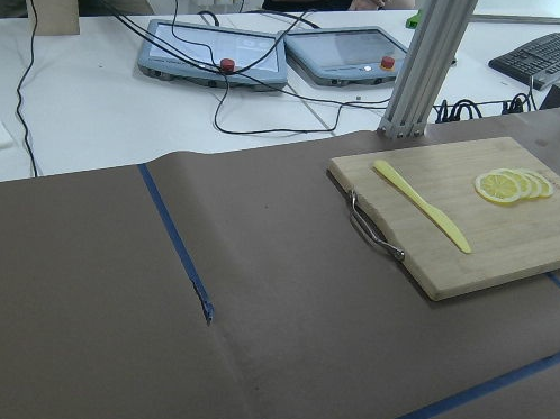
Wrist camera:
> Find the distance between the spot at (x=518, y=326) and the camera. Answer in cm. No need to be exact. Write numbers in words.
fifty-six centimetres
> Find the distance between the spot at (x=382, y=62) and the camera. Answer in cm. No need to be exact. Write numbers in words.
one hundred sixteen centimetres
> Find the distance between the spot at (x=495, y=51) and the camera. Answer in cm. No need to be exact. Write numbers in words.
one hundred forty-four centimetres
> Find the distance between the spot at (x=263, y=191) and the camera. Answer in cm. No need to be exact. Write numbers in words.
sixty-five centimetres
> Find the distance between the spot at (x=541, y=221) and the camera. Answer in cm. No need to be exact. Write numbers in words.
sixty-seven centimetres
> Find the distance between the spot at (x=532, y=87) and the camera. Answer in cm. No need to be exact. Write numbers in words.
one hundred twenty-eight centimetres
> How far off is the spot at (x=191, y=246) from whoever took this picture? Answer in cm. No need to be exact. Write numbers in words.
fifty-five centimetres
